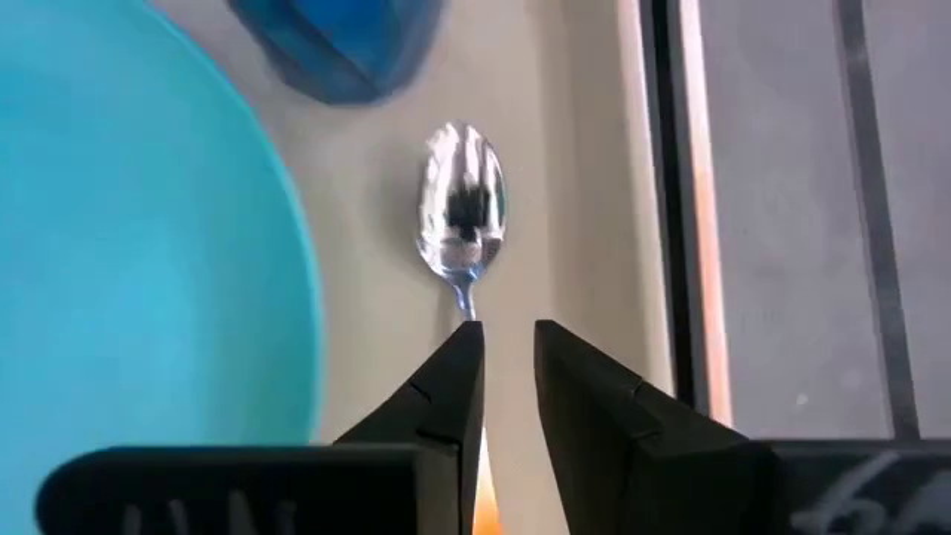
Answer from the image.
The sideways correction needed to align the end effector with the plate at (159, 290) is 4 inches to the left.
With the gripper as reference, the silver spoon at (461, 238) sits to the left.
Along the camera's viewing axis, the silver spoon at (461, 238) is 6 inches out.
